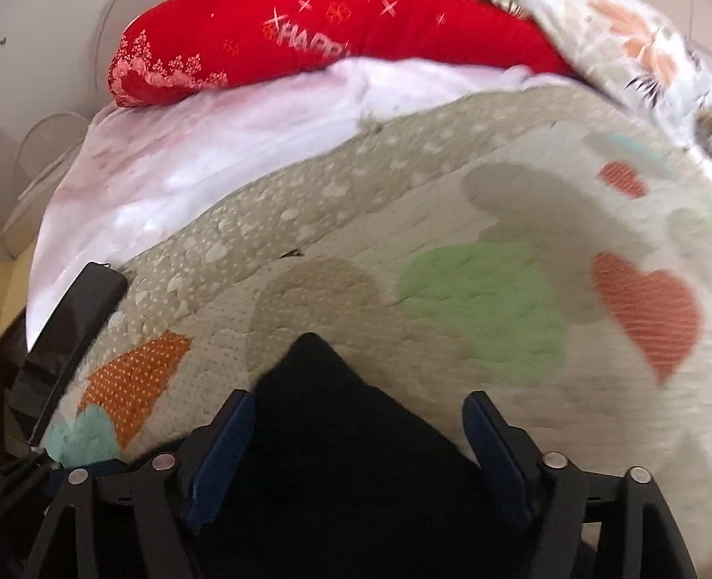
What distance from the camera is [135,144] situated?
0.47 meters

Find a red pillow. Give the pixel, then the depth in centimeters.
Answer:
(308, 44), 43.2 centimeters

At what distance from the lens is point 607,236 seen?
178 millimetres

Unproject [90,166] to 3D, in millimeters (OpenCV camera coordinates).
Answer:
(-492, -238, 435)

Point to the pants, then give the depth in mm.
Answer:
[340, 474], 120 mm

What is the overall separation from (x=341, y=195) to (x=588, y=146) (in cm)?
24.1

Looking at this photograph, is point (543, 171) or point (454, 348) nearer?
point (454, 348)

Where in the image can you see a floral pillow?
(618, 39)

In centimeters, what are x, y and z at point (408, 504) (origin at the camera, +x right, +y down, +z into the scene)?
(2.0, 8.2, 10.7)

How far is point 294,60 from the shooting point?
466mm

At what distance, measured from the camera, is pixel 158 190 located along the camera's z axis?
312 millimetres

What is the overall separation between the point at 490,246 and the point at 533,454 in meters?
0.14

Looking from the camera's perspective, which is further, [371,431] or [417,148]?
[417,148]

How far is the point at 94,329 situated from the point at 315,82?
1.579 ft

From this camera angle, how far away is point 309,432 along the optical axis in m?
0.13

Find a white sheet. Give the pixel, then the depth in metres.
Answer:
(179, 168), 0.337 metres

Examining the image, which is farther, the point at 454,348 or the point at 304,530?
the point at 454,348

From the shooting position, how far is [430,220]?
0.21m

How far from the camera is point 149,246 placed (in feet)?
0.80

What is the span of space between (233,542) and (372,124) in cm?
33.3

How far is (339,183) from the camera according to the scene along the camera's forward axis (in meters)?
0.24
